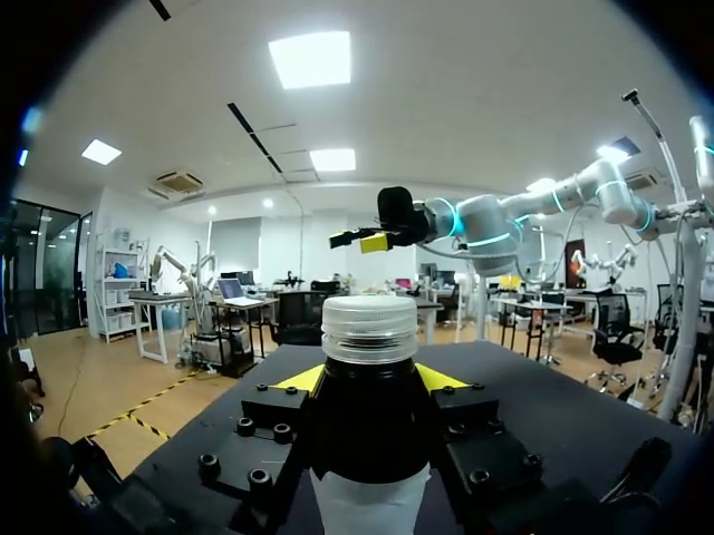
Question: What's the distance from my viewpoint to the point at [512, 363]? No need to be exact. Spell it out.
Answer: Forty-nine centimetres

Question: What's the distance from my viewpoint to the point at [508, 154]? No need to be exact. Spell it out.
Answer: Two hundred thirty-eight centimetres

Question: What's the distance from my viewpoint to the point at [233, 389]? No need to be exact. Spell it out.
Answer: Thirty-six centimetres

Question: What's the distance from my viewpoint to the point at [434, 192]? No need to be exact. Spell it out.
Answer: Three hundred seventy-three centimetres

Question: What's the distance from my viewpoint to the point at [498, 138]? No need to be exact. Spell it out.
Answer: Two hundred nine centimetres

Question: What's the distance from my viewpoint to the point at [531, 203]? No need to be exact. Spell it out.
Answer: Sixty-one centimetres

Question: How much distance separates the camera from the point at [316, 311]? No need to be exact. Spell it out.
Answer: Two hundred thirty-one centimetres

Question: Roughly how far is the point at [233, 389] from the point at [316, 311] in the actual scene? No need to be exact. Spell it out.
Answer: One hundred ninety-seven centimetres

